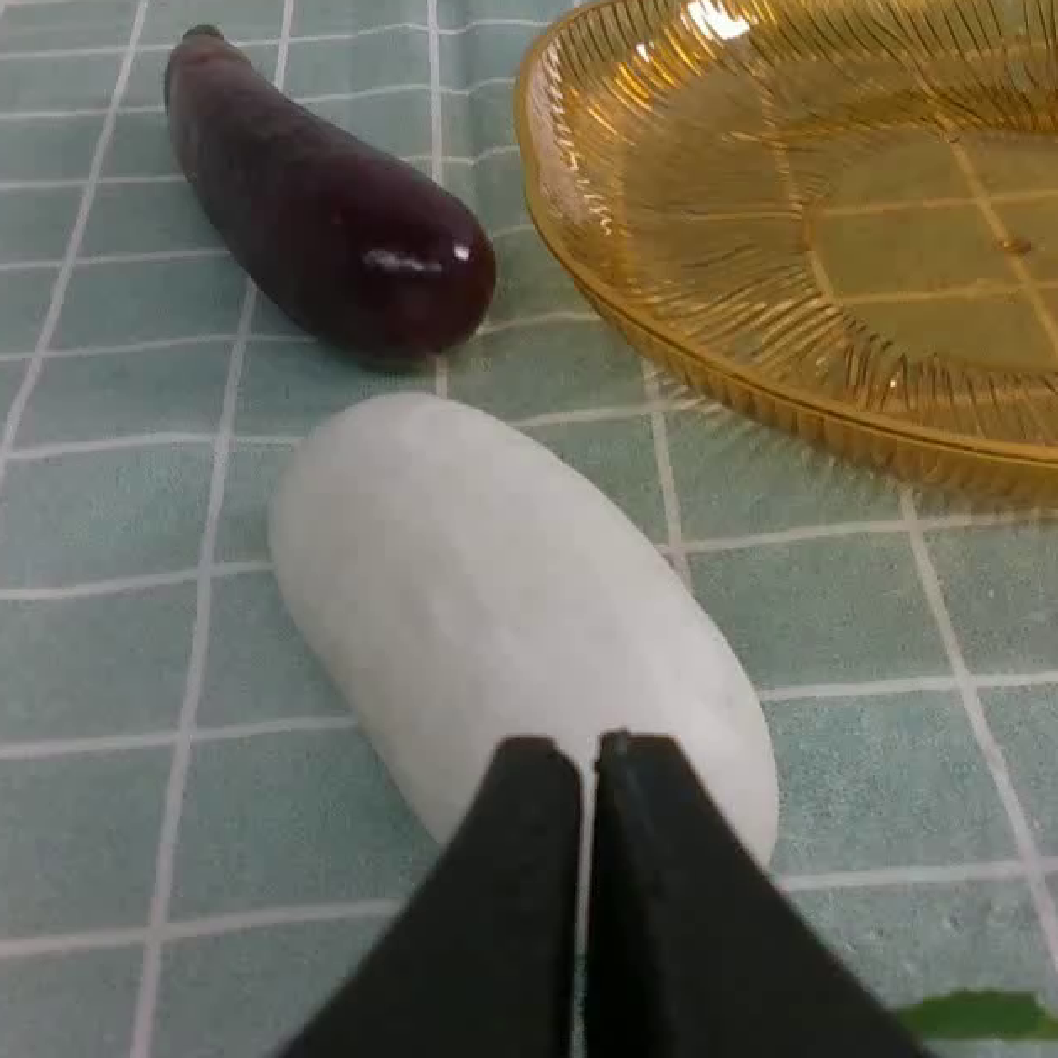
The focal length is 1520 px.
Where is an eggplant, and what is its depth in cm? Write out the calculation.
Location: (322, 202)
Edge pixels: (257, 285), (359, 140)
Apparent size = √((359 − 257)² + (285 − 140)²) = 177 px
True size ≈ 4.0 cm
Distance = focal length × true size / apparent size = 1520 × 4.0 / 177 = 34.4 cm
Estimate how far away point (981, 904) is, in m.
0.244
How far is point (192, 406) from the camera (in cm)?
34.6
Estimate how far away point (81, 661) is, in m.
0.288
